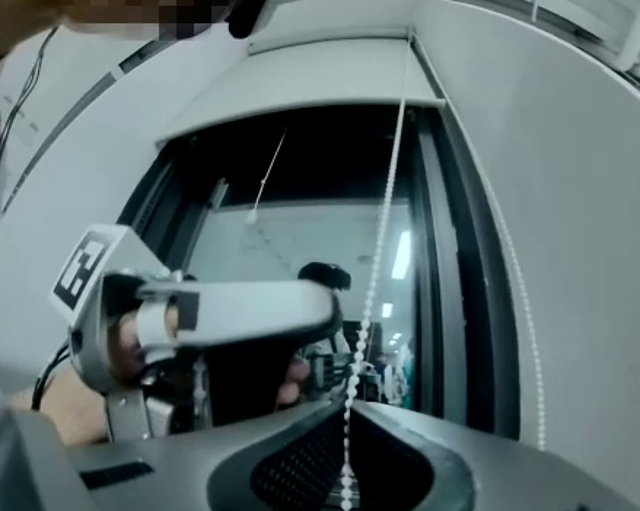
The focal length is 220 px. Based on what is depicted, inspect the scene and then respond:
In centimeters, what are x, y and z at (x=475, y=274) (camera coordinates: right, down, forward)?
(19.1, 1.8, 23.0)

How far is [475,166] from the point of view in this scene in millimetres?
290

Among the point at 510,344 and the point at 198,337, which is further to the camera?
the point at 510,344

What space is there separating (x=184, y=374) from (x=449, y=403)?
0.882 ft

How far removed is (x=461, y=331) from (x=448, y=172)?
10.13 inches

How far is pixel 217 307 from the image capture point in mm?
99

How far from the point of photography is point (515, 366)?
0.528 ft

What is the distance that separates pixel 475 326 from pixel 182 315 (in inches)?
11.13

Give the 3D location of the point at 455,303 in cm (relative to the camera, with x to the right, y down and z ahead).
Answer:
(17.1, 5.7, 24.1)

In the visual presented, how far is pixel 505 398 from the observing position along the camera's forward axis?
0.150 metres

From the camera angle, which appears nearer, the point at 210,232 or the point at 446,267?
the point at 446,267

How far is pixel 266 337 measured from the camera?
10.0 centimetres

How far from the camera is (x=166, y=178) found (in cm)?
56.7

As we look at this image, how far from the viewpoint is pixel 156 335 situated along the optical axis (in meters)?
0.097

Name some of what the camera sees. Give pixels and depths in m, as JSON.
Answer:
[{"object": "beads", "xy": [349, 406], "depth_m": 0.086}]

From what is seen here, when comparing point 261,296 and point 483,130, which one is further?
point 483,130

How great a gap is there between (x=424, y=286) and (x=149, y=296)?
32.4 cm

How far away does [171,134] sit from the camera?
531 mm
